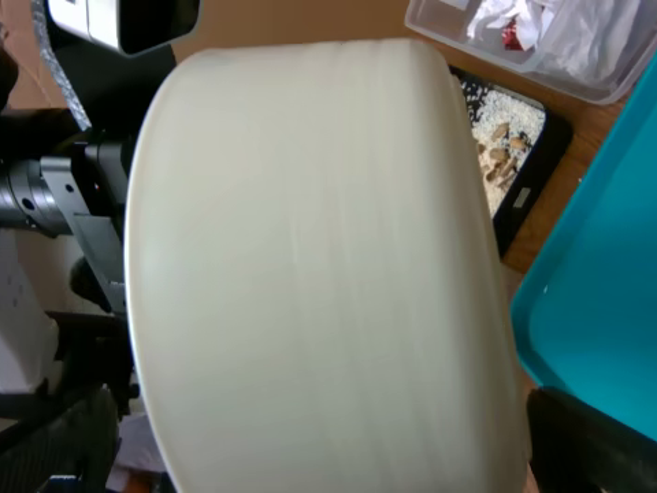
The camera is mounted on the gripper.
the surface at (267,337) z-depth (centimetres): 7
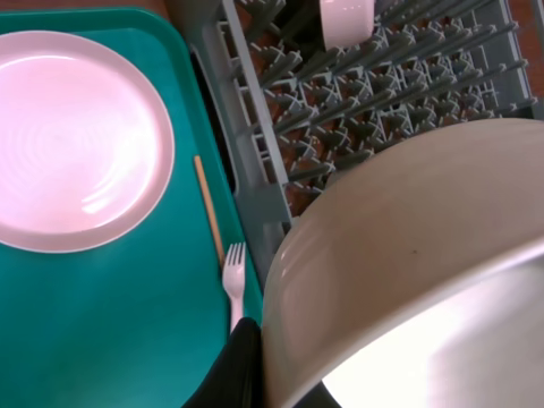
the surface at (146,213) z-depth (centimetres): 33
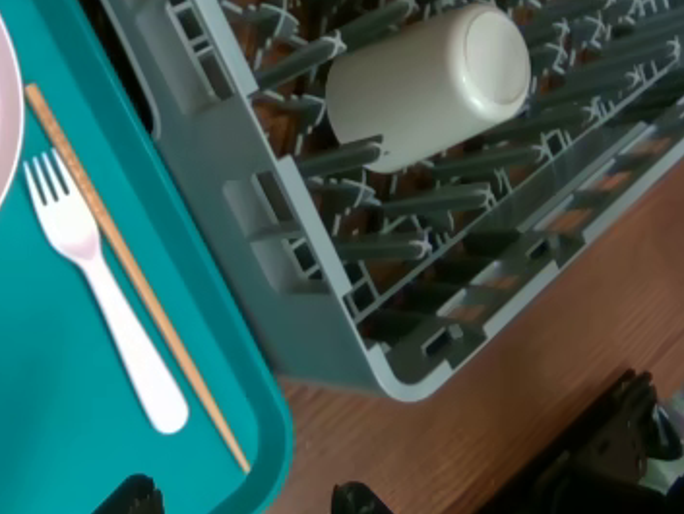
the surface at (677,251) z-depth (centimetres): 64
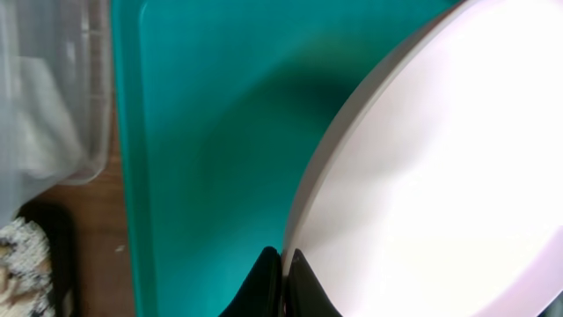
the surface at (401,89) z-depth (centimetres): 9
